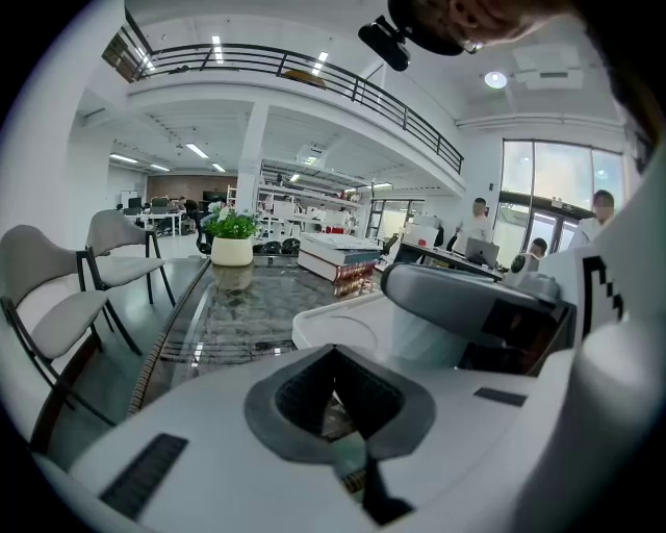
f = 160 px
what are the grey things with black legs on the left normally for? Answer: sitting on
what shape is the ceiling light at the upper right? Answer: round
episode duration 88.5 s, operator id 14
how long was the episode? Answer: The episode lasted 88.5 s.
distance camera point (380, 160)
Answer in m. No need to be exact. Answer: 3.5
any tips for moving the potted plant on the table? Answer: Grip it by the pot rather than the leaves and keep it upright.
